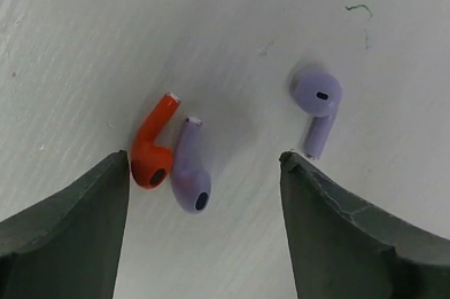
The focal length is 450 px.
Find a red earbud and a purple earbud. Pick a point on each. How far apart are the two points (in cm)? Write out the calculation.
Red earbud: at (149, 159), depth ≈ 15.2 cm
Purple earbud: at (191, 178), depth ≈ 15.7 cm
Offset across the image ≈ 1.5 cm
Depth offset = 15.7 - 15.2 = 0.5 cm
Straight-line distance = √(offset across the image² + depth offset²) = √(1.5² + 0.5²) = 1.6 cm
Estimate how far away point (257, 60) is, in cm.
15.7
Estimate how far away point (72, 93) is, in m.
0.147
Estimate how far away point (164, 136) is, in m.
0.156
